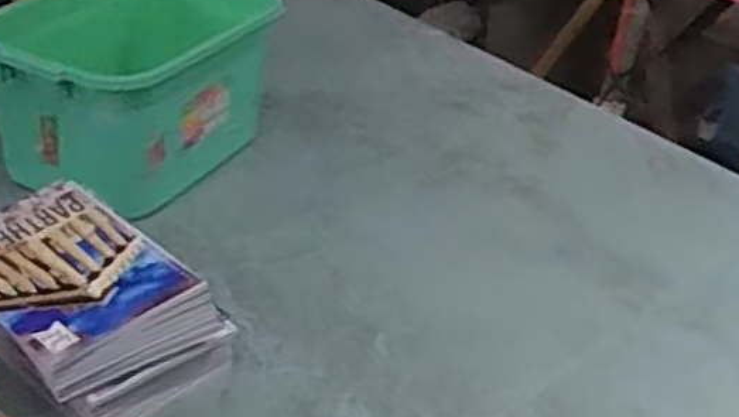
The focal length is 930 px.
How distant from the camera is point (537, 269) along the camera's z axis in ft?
3.48

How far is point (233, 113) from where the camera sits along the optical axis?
124.0 centimetres

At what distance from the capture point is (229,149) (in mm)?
1269

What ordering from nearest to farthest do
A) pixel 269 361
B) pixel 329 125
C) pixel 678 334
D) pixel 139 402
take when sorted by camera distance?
1. pixel 139 402
2. pixel 269 361
3. pixel 678 334
4. pixel 329 125

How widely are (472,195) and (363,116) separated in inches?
12.35

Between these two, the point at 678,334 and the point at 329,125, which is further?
the point at 329,125

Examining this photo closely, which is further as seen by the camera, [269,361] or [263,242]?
[263,242]

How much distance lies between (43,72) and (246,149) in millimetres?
339

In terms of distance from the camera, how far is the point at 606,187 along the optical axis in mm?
1295

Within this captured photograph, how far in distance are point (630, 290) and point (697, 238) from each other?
0.21 metres

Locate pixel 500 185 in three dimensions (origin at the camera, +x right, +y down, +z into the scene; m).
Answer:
(0.179, -0.031, 1.272)

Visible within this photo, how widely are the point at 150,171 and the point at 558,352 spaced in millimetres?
555

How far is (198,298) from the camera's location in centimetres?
80.0

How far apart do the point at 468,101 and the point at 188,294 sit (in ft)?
2.40

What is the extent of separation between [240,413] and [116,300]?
6.23 inches

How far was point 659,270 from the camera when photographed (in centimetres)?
115.7

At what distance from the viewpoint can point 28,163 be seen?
1158 millimetres

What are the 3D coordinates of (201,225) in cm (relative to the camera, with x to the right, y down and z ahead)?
(-20.7, 2.1, 113.7)

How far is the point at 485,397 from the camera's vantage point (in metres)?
0.88

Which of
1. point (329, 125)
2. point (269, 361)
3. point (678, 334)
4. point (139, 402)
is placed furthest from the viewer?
point (329, 125)

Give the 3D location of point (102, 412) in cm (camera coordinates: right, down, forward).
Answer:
(-23.2, 17.7, 79.6)

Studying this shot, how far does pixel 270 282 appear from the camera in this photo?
40.57 inches

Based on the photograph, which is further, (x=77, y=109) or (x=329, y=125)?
(x=329, y=125)
